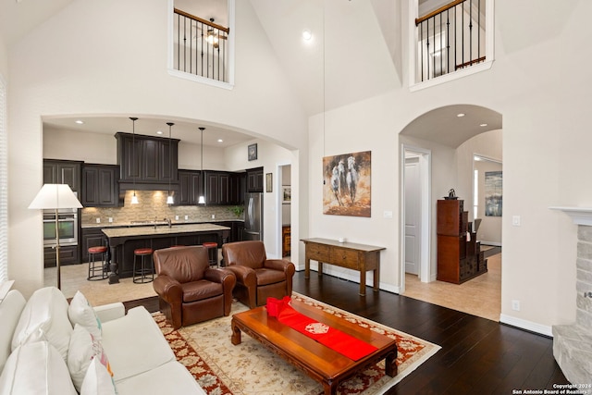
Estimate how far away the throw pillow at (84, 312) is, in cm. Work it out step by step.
Edge pixels: (71, 300), (100, 339)
Real size ≈ 36.4 cm
Size in the image = sqrt((100 - 71)^2 + (339 - 300)^2) = 49 px
Focal length ≈ 300 px
Distance = focal length * real size / size in the image = 300 * 36.4 / 49 = 222.9 cm
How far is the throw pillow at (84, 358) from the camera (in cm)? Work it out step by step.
Edge pixels: (75, 324), (114, 391)
Real size ≈ 42.9 cm
Size in the image = sqrt((114 - 75)^2 + (391 - 324)^2) = 78 px
Distance = focal length * real size / size in the image = 300 * 42.9 / 78 = 165.0 cm
